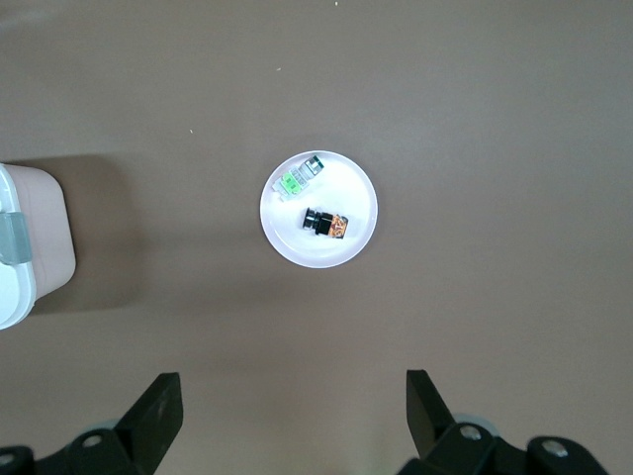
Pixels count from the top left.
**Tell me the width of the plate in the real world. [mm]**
I'd estimate 186 millimetres.

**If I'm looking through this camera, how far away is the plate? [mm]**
It's about 613 millimetres away.

